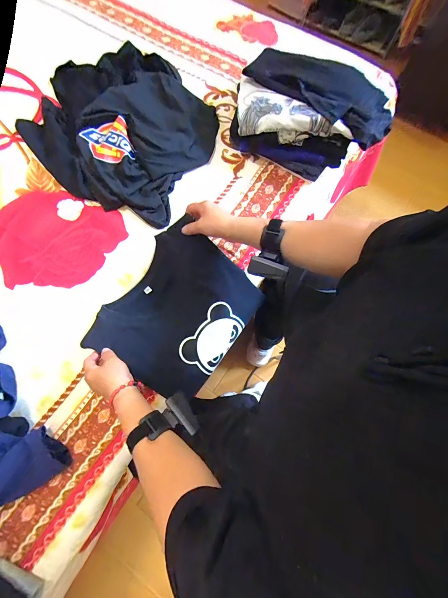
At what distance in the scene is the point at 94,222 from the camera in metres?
0.62

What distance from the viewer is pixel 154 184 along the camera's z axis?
60.7cm

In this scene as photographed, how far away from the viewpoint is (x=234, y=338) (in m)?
0.57

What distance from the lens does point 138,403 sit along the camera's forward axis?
380 mm

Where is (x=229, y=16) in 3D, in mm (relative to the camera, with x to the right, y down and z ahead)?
(17, -935, 832)

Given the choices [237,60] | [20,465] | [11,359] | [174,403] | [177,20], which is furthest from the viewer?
[177,20]

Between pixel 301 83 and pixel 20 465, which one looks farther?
pixel 301 83

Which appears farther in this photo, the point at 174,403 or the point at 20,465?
the point at 20,465

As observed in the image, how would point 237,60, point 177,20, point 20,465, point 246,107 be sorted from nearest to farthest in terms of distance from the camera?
point 20,465 < point 246,107 < point 237,60 < point 177,20

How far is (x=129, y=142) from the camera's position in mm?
601

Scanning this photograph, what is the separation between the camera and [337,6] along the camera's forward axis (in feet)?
4.90

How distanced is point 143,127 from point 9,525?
85.6 centimetres

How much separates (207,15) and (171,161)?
26.35 inches

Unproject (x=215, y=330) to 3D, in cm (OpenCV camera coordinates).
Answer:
(-1.8, 6.8, 54.7)

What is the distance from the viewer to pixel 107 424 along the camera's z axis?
0.50m

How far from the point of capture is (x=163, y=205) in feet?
2.01

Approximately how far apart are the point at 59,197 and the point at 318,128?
0.65 meters

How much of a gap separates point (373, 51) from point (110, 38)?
1.65m

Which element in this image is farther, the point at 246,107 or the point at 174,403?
the point at 246,107

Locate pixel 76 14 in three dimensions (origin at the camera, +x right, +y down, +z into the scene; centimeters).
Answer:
(-48.5, -93.4, 82.5)

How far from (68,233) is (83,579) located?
1092 mm

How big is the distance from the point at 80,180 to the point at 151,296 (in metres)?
0.37

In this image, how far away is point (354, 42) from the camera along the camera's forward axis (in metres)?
1.57
